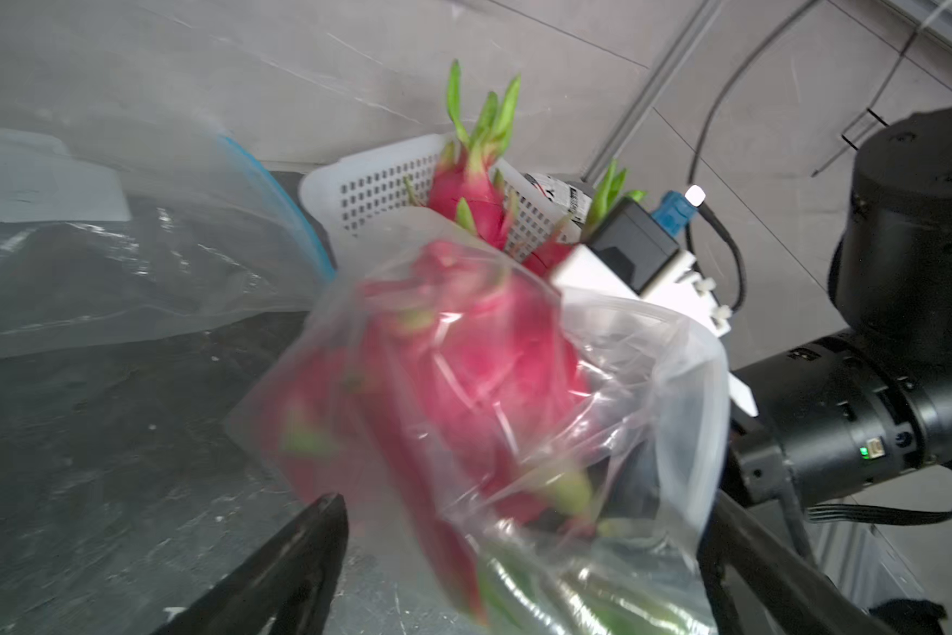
The sideways correction needed to align the end effector with the white basket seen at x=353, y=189 is 16.1 centimeters to the left.
The axial distance from the jaws to the white basket is 30.2 centimeters.
Going by the hand-eye camera, the hand must shift toward the white basket up.
